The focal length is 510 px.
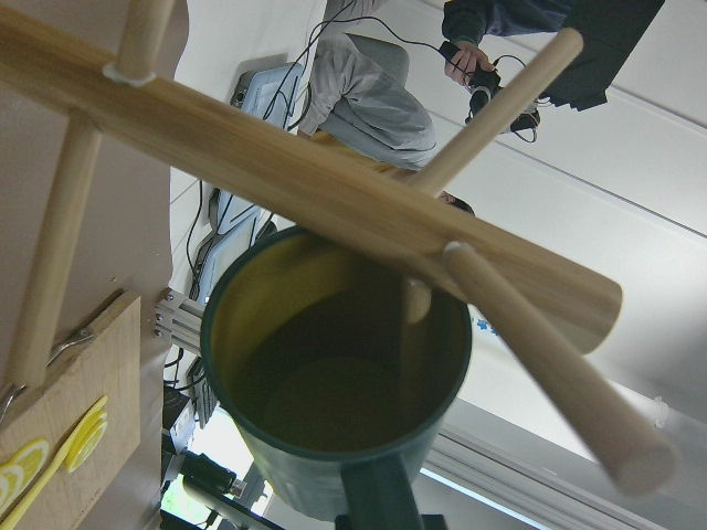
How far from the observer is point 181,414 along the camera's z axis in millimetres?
1119

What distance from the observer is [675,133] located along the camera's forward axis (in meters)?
2.120

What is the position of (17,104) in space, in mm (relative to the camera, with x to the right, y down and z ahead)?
(-190, -92, 288)

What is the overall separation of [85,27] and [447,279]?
0.287 meters

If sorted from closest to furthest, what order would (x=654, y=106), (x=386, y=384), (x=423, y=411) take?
(x=423, y=411) → (x=386, y=384) → (x=654, y=106)

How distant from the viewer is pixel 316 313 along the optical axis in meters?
0.209

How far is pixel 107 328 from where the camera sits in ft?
1.578

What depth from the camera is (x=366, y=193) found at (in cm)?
16.2

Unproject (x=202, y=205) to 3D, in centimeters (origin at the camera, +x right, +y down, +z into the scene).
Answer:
(-26.2, -10.8, 88.8)

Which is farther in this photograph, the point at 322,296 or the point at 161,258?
the point at 161,258

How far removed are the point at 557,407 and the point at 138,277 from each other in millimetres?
498

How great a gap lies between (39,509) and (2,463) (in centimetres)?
14.2

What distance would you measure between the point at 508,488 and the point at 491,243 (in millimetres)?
517

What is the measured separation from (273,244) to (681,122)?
2425mm

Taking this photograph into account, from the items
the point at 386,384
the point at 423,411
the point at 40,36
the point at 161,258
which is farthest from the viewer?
the point at 161,258

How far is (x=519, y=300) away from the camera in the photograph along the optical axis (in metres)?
0.128

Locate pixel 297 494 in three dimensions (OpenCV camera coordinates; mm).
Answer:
(-18, 73, 166)

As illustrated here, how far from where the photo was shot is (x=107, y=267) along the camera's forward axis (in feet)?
1.522

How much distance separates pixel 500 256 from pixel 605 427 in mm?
70

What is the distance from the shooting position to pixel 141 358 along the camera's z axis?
2.049 feet

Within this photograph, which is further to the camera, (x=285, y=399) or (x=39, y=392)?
(x=39, y=392)

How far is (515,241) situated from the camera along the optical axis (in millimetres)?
167

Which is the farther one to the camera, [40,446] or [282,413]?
[40,446]
